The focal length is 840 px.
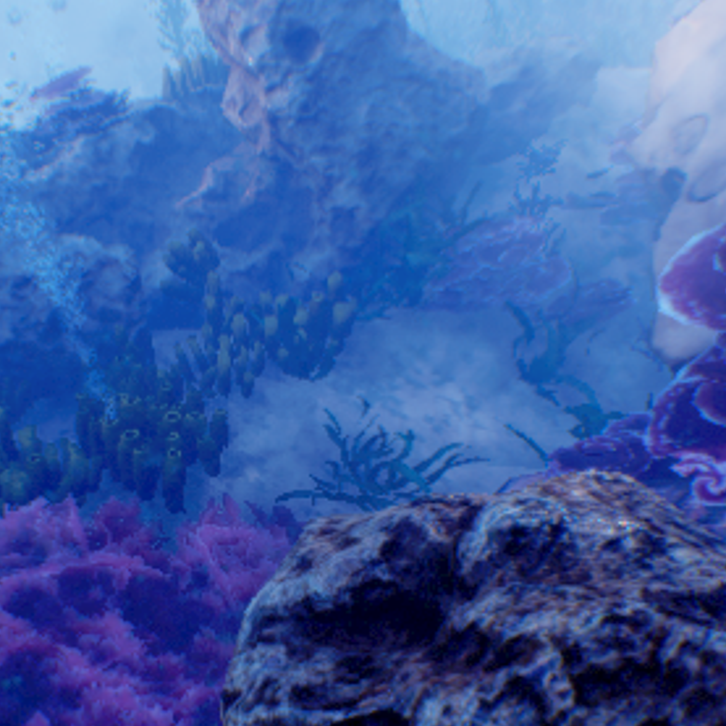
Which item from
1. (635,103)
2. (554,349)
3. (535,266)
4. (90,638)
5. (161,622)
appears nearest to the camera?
(90,638)

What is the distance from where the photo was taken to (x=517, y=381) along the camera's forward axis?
9.29 meters

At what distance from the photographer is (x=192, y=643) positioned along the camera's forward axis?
551 cm

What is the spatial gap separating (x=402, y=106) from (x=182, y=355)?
3681mm

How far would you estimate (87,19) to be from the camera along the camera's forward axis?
148 feet

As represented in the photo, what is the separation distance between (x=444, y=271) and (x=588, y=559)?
693 cm

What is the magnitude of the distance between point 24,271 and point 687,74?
6393 mm

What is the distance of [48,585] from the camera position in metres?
5.56

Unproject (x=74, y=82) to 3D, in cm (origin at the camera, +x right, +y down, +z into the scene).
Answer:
(-373, -350, 1085)

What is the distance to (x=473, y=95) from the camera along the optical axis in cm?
1089

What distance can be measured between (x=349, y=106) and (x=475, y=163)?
2.98 meters

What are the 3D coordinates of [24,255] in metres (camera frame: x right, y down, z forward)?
(-3.51, -1.09, 8.44)

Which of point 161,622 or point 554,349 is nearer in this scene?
point 161,622

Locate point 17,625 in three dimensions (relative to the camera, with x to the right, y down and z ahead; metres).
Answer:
(-2.26, 1.70, 5.00)

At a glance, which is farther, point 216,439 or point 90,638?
point 216,439

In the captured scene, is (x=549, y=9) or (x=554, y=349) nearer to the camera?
(x=554, y=349)

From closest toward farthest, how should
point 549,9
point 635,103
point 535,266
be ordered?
point 535,266 < point 635,103 < point 549,9

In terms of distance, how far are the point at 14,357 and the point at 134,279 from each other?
1493 millimetres

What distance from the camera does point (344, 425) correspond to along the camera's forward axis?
8.40m

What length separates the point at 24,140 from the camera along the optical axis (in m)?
10.7

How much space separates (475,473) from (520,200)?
161 inches

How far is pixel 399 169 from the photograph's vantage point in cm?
986

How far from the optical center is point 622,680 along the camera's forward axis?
6.51 feet
